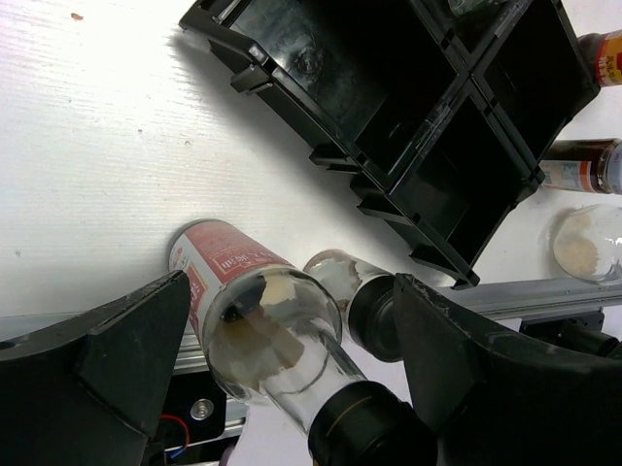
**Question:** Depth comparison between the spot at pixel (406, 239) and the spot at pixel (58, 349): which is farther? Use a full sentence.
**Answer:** Seen from the camera, of the spot at pixel (406, 239) and the spot at pixel (58, 349) the further one is the spot at pixel (406, 239).

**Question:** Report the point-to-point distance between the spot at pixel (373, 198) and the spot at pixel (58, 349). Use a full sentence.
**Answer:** Going straight from the spot at pixel (373, 198) to the spot at pixel (58, 349) covers 11.7 inches.

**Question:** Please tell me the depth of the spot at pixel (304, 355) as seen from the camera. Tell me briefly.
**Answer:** The spot at pixel (304, 355) sits 5.2 inches from the camera.

